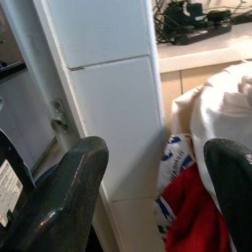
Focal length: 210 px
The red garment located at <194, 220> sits 21.2 cm from the camera.
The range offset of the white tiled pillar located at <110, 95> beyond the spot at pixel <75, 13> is 5.7 cm.
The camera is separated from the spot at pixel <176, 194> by 25.1 cm.
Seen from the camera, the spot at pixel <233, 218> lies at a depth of 7.5 cm.
